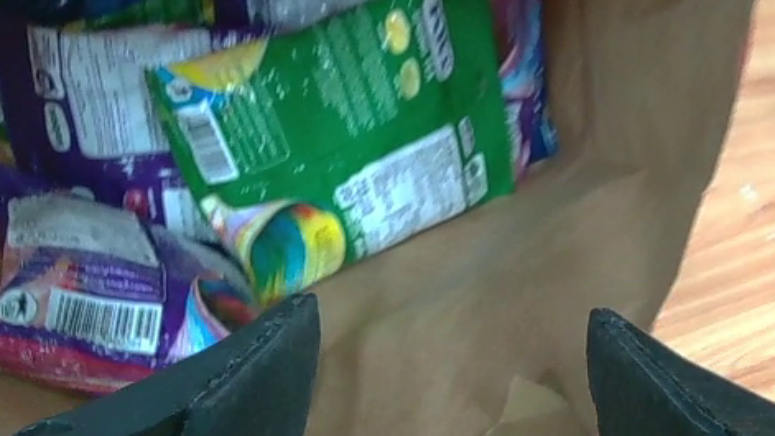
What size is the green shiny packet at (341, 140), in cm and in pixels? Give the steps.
Real size ≈ 16.6 cm
Edges: (194, 192), (500, 85)
Apparent size = sqrt((500 - 194)^2 + (192 - 85)^2) = 324 px
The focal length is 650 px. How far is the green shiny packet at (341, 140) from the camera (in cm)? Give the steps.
Depth = focal length * real size / apparent size = 650 * 16.6 / 324 = 33.3 cm
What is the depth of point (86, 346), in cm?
21.0
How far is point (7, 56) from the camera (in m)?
0.28
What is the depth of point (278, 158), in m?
0.30
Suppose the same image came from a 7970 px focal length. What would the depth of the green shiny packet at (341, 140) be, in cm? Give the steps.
Depth = focal length * real size / apparent size = 7970 * 16.6 / 324 = 408.3 cm
